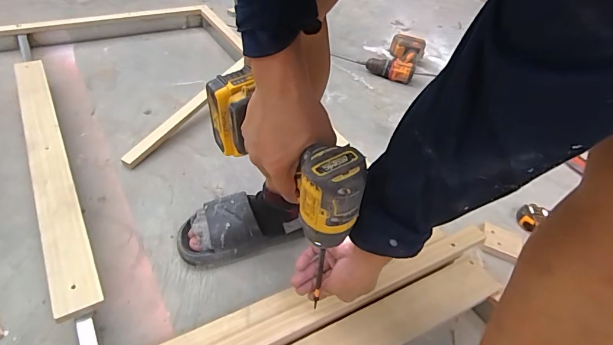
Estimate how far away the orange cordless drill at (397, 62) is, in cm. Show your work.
Edge pixels: (406, 34), (384, 78)
True size ≈ 16.5 cm
Apparent size = √((406 - 384)² + (78 - 34)²) = 49 px
Focal length ≈ 390 px
Depth = focal length × true size / apparent size = 390 × 16.5 / 49 = 131.3 cm
